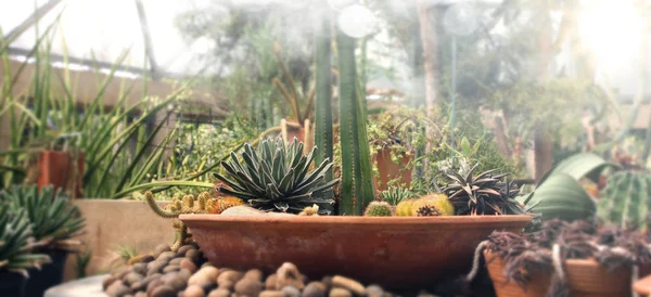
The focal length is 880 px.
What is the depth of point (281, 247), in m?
1.20
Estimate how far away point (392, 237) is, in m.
1.18
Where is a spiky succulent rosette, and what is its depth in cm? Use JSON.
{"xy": [278, 178], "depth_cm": 134.3}
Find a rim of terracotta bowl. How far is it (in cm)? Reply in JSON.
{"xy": [358, 220], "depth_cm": 116.2}
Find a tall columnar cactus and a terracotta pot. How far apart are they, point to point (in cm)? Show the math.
Tall columnar cactus: pixel (352, 133), depth ~ 136.5 cm
Terracotta pot: pixel (349, 244), depth ~ 117.9 cm
Offset in the image plane ~ 15.1 cm
Depth offset = 136.5 - 117.9 = 18.6 cm
Total distance = sqrt(offset in the image plane**2 + depth offset**2) = sqrt(15.1**2 + 18.6**2) = 24.0 cm
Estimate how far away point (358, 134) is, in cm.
138.1
